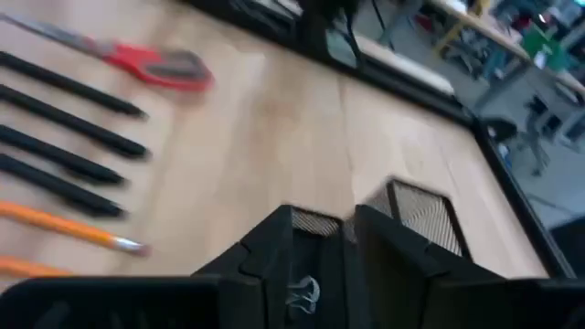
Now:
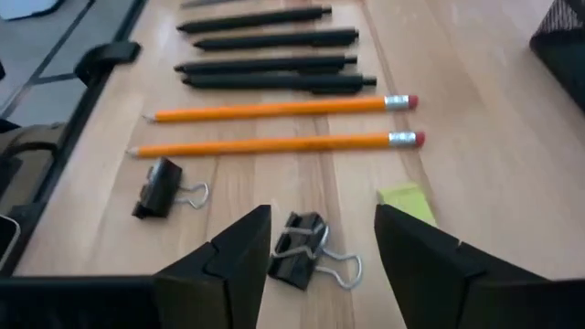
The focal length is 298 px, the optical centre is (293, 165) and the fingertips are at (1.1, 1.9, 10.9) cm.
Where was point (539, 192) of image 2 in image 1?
out of view
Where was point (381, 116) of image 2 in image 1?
[108, 254]
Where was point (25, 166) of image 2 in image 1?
out of view
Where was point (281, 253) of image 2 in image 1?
out of view
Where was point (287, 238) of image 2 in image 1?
out of view
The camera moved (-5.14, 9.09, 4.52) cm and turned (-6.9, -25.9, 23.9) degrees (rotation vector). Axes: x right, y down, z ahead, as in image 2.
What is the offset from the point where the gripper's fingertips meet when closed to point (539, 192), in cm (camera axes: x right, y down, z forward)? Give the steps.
In image 1: out of view, so can't triangulate
Depth by eye ≈ 14.3 cm
Right of the camera ≈ 12.0 cm
Down from the camera ≈ 1.3 cm
From the fingertips = (right, down, depth) − fingertips = (12.0, 1.3, 14.3) − (1.1, 1.9, 10.9) = (10.9, -0.6, 3.4) cm
Between the fingers? no
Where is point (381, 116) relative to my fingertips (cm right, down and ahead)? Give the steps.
In image 1: (108, 254)
Lens distortion: small
Without the rotation = (108, 254) rotated by (6.9, 25.9, -23.9) degrees = (297, 239)
Shift in y = 239 − 116 = 123 px
Pixels from centre = 239 − 165 = 74 px
Depth = (focal length × move down − pixels from centre × move ahead) / shift = (298 × 9.09 − 74 × 4.52) / 123 = (2708.82 − 334.48) / 123 = 2374.34 / 123 = 19.3 cm
Right of the camera = (x − centre x) × depth / focal length = (381 − 293) × 19.3 / 298 = 5.7 cm
Down from the camera = (y − centre y) × depth / focal length = (116 − 165) × 19.3 / 298 = -3.2 cm
From the fingertips = (right, down, depth) − fingertips = (5.7, -3.2, 19.3) − (1.1, 1.9, 10.9) = (4.6, -5.1, 8.4) cm
Between the fingers? no
